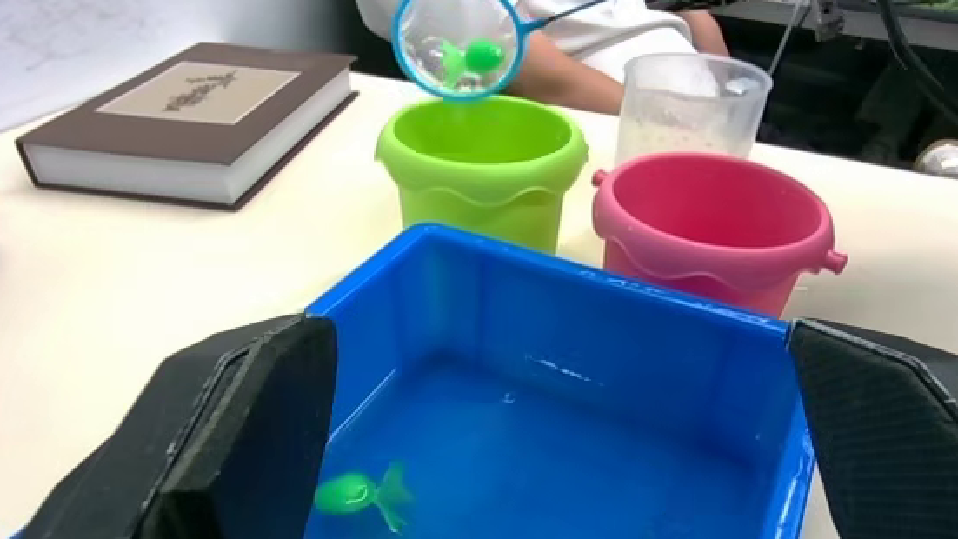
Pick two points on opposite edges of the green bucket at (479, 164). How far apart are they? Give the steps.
Real size ~ 10.1 cm
Edge pixels: (377, 145), (573, 183)
Apparent size = sqrt((573 - 377)**2 + (183 - 145)**2) = 200 px
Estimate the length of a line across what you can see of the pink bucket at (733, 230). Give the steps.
Real size ~ 11.4 cm
Edge pixels: (597, 194), (846, 261)
Apparent size = sqrt((846 - 597)**2 + (261 - 194)**2) = 258 px
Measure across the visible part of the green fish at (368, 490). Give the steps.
Real size ~ 3.1 cm
Edge pixels: (332, 479), (408, 502)
Apparent size = sqrt((408 - 332)**2 + (502 - 479)**2) = 79 px
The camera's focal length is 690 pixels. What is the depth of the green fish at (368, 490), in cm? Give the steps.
Distance from the camera = focal length * real size / apparent size = 690 * 3.1 / 79 = 27.1 cm
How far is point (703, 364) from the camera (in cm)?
27.1
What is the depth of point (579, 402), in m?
0.310
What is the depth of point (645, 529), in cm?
26.1
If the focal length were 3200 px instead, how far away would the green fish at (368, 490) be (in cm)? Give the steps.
Distance from the camera = focal length * real size / apparent size = 3200 * 3.1 / 79 = 125.6 cm
